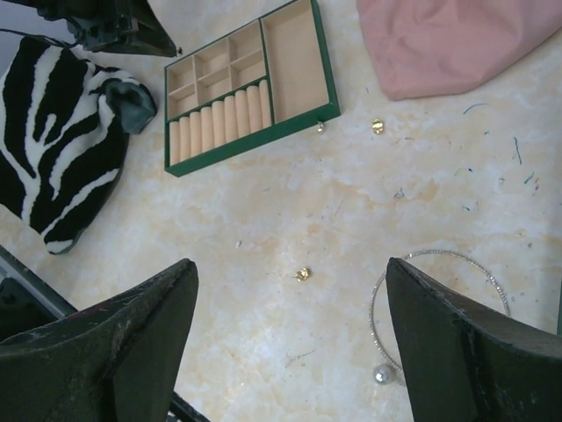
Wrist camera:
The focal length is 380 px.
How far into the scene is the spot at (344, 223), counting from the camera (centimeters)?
around 35.4 cm

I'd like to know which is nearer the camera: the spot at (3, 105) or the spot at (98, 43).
the spot at (98, 43)

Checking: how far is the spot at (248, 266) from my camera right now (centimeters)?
around 39.2 cm

